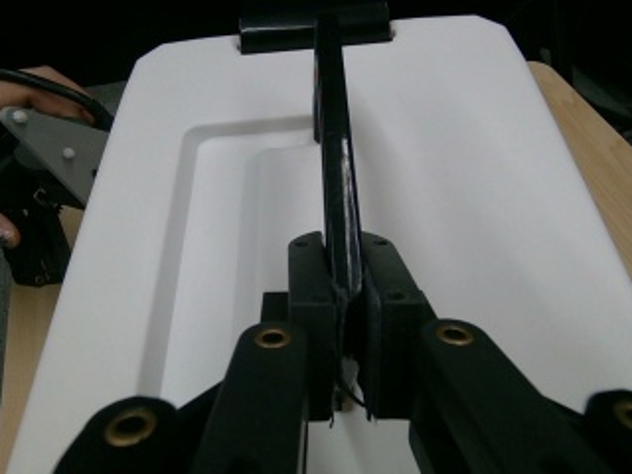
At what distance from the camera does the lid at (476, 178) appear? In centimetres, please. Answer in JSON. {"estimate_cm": 16.2}
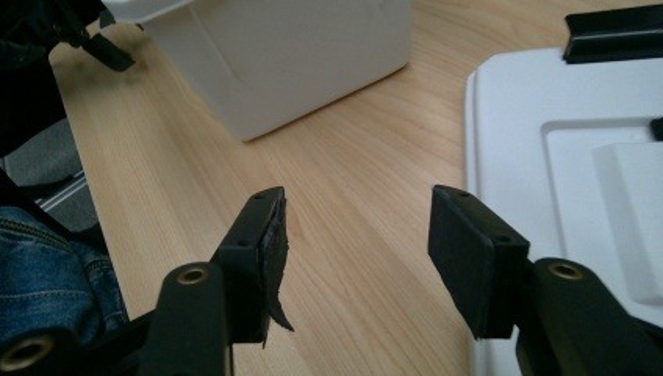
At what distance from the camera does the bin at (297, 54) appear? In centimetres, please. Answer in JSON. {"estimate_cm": 22.1}
